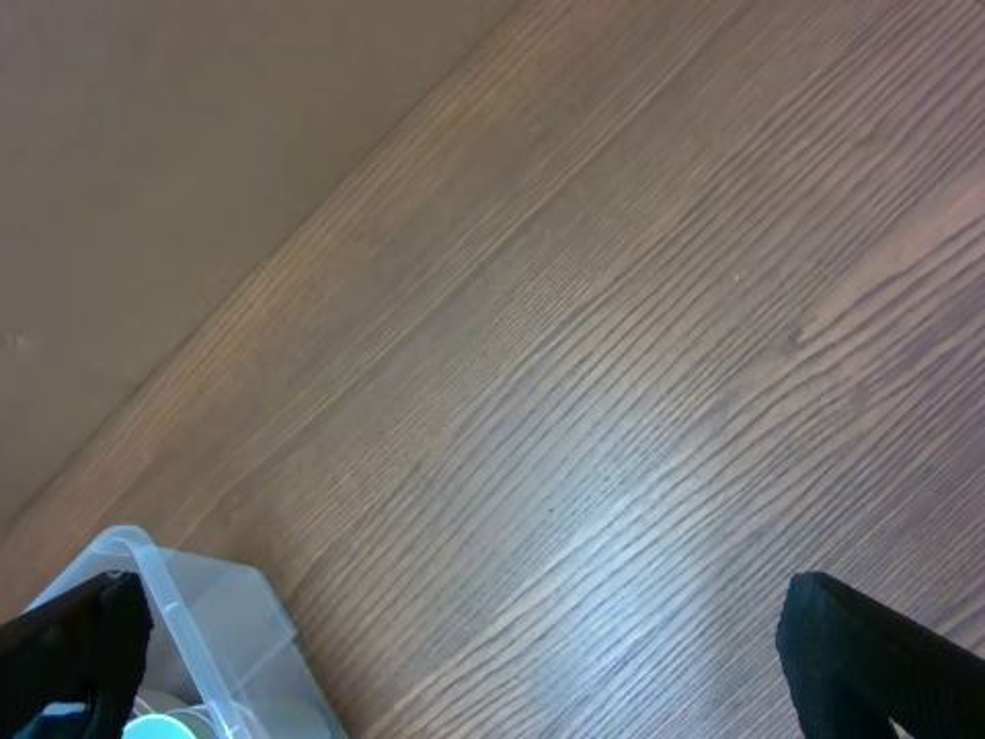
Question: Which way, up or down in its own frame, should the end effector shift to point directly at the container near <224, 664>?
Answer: down

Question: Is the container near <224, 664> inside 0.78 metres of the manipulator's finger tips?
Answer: yes

